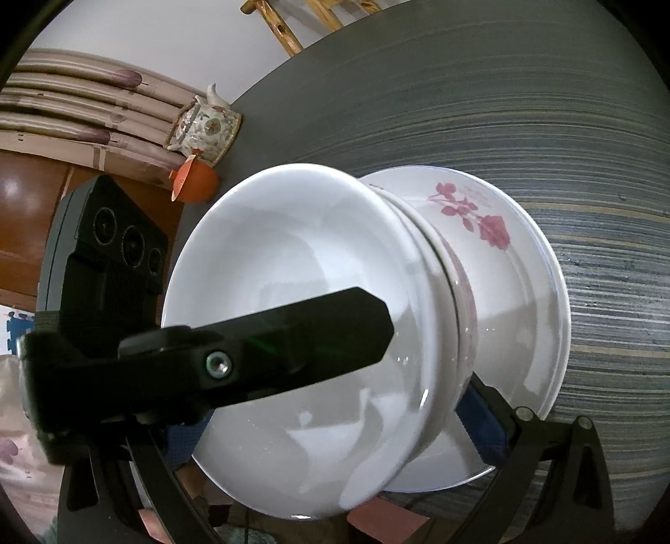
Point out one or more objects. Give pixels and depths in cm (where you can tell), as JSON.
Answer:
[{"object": "top bowl", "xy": [292, 268], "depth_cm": 13.1}, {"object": "pink flower", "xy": [494, 226], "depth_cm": 10.8}, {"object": "orange bowl", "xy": [196, 181], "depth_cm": 36.8}, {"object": "floral teapot", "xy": [205, 125], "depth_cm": 37.2}, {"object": "wooden chair", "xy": [280, 29]}]

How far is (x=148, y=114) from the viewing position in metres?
0.634

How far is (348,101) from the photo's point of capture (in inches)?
8.98

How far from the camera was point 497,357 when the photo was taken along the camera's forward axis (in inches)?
4.24

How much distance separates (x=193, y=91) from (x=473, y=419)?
1193 millimetres

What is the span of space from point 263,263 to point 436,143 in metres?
0.148

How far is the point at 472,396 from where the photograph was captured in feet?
0.261

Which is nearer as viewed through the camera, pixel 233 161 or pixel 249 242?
pixel 249 242

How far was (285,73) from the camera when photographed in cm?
35.6

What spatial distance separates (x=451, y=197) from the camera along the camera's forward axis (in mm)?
122

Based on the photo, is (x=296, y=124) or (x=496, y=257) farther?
(x=296, y=124)

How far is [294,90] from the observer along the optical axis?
313mm

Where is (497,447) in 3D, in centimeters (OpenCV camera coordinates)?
(5.6, 5.5, 6.1)

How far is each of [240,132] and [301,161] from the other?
26.2 centimetres

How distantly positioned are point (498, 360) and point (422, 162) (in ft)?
0.459

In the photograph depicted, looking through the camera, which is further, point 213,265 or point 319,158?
point 319,158

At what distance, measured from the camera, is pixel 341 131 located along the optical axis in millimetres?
225

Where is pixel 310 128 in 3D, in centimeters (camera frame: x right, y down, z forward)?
(-2.4, -18.3, 26.1)
